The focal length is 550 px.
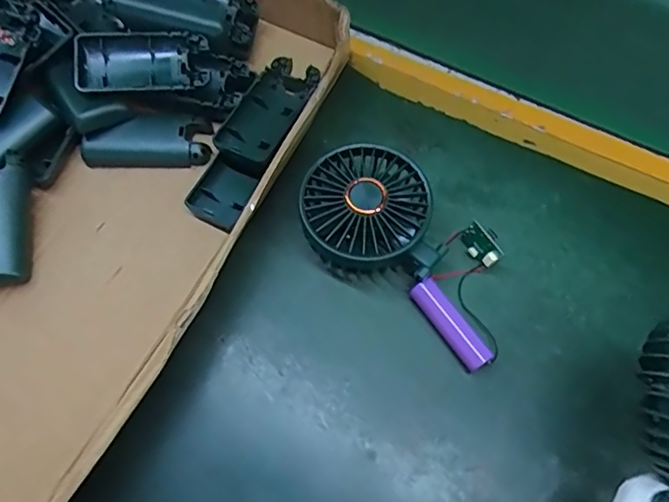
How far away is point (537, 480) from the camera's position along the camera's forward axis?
33.2cm

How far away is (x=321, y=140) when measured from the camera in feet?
1.392

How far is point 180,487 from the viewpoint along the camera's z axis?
1.094 ft

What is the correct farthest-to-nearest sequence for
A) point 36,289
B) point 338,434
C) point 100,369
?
point 100,369
point 36,289
point 338,434

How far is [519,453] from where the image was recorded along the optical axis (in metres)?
0.340

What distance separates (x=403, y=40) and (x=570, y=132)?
33.5cm

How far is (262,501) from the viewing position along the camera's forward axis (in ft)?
1.075

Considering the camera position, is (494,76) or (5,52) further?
(494,76)

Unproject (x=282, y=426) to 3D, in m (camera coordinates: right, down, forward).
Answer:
(-0.033, 0.111, 0.347)

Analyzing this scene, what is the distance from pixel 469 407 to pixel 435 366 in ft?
0.108

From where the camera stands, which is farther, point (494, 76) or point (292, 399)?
point (494, 76)

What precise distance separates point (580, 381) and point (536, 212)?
0.405ft

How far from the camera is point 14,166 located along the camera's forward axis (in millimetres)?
378

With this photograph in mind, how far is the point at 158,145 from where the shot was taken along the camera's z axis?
40.9 centimetres

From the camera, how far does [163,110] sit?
412 mm

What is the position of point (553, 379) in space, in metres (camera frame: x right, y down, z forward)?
(0.144, 0.085, 0.361)

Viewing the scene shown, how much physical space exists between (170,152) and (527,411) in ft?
1.002

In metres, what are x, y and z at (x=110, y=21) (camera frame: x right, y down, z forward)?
(-0.183, -0.188, 0.448)

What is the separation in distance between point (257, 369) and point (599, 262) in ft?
0.825

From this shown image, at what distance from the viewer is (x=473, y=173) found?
1.375 feet

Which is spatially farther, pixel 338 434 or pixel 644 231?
pixel 644 231

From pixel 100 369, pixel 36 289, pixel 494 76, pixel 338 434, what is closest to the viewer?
pixel 338 434

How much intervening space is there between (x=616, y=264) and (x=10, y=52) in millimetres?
468
